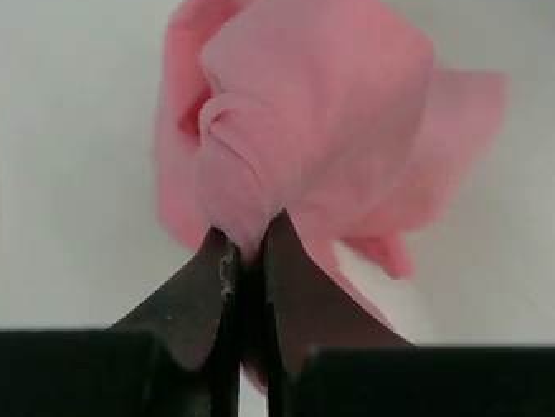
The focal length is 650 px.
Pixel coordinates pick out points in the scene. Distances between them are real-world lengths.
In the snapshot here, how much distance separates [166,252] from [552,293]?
0.263 meters

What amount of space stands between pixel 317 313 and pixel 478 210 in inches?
14.47

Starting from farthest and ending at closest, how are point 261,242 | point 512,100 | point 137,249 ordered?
point 137,249 → point 512,100 → point 261,242

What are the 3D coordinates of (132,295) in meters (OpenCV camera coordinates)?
(-0.106, 0.063, 0.482)

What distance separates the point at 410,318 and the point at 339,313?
14.42 inches

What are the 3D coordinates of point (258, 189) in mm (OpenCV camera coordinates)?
(-4, -4, 125)

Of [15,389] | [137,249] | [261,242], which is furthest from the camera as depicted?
[137,249]

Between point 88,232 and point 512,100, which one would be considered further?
point 88,232

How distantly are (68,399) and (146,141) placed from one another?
1.515 feet

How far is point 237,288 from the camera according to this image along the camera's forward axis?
0.322ft

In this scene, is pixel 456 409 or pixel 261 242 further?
pixel 261 242

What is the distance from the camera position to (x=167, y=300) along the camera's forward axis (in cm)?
9.3

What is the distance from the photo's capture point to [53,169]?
0.498 m

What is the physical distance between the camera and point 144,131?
0.484 meters

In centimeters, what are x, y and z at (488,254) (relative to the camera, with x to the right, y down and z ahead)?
(13.7, 2.9, 43.3)

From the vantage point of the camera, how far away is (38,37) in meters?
0.505

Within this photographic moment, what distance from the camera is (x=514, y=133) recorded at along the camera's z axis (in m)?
0.430

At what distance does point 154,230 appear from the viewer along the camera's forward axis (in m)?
0.480

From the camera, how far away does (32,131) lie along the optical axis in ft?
1.651

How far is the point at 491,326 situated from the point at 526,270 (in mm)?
43

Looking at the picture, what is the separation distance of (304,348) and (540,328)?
1.281ft

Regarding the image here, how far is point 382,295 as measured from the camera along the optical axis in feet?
1.464
